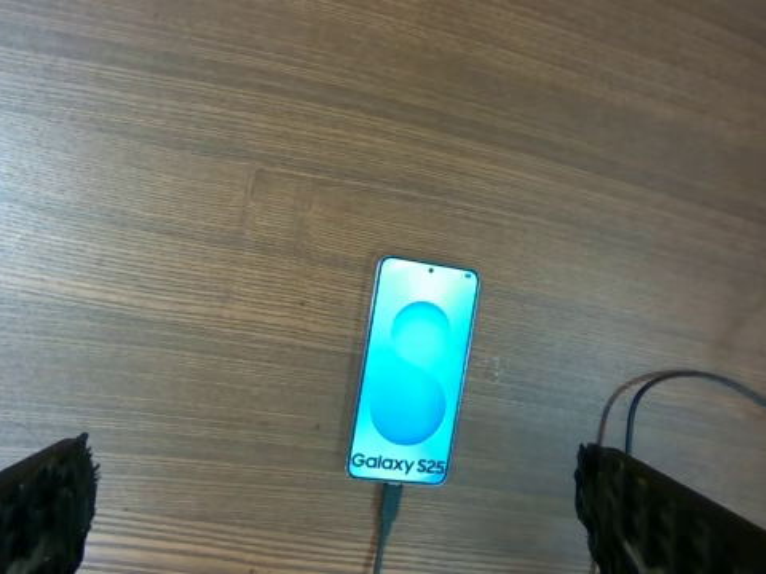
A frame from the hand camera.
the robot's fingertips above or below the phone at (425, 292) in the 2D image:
below
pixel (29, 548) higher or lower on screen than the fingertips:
lower
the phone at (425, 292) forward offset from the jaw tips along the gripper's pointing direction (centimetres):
23.2
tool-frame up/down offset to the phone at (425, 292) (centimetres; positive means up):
-7.9
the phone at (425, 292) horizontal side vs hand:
right
